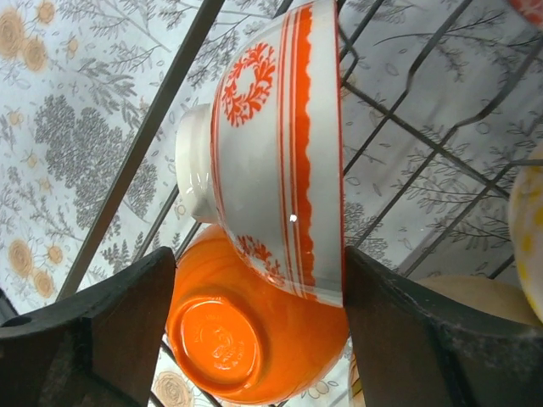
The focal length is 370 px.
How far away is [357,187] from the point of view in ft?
0.75

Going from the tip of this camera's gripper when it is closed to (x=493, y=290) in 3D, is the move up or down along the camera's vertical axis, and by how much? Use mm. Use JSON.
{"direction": "down", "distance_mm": 21}

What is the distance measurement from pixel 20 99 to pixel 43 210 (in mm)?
109

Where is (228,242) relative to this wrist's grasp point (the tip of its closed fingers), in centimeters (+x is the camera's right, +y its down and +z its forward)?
(-1.8, 0.2, 5.6)

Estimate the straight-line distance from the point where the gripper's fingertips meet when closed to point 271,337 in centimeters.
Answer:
5.2

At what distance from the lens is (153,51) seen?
0.908 ft

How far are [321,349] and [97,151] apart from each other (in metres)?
0.24

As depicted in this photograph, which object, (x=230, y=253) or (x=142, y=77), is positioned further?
(x=142, y=77)

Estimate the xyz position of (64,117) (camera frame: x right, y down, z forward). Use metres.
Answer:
(-0.186, -0.077, 0.322)

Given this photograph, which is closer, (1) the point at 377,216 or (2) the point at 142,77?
(1) the point at 377,216

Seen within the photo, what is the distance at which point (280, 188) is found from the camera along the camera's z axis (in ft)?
0.38

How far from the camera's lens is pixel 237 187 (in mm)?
123

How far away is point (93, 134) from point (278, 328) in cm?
23.9

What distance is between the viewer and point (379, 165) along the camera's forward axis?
0.22m

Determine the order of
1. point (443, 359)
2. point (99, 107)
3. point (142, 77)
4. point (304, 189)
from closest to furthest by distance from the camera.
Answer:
point (443, 359) < point (304, 189) < point (142, 77) < point (99, 107)

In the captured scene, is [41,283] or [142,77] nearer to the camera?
[142,77]

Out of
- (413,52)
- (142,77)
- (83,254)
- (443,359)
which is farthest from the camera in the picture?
(83,254)

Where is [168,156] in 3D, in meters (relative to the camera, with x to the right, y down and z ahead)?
(-0.080, -0.036, 0.282)

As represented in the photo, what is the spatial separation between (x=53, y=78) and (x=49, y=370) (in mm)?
339

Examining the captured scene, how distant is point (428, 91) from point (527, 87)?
0.151ft

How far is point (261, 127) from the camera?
0.380ft

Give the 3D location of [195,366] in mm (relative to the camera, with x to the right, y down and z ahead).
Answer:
(-41, 88, 194)

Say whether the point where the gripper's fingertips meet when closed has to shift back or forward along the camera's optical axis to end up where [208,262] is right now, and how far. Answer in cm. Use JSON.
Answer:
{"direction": "forward", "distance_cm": 4.9}

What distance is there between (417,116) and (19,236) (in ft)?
1.27

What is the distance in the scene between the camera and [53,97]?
325 millimetres

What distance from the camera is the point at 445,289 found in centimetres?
18.2

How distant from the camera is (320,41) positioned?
108mm
